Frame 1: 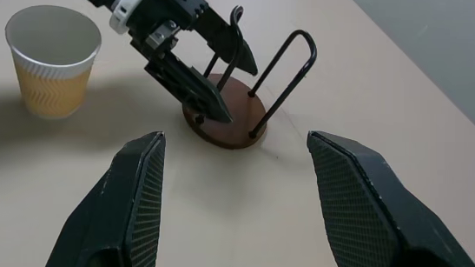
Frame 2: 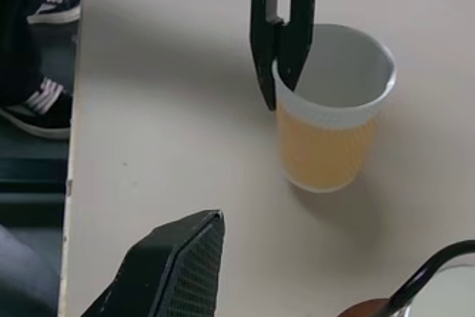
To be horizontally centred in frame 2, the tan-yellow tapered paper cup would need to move left.
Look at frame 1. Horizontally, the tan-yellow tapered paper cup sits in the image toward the left.
